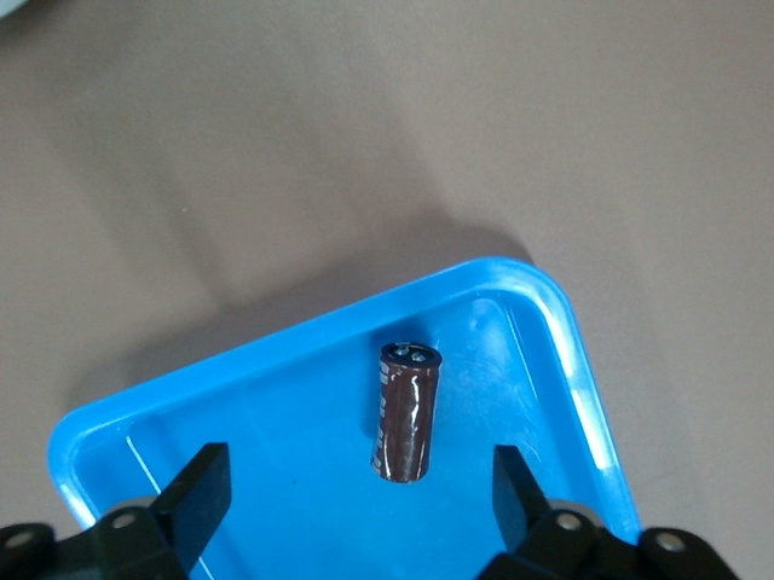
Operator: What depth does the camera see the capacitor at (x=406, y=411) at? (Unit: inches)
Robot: Close to 8 inches.
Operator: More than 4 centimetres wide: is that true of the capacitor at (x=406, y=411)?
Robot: Nope
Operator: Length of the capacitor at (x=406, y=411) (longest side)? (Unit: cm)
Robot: Roughly 7 centimetres.
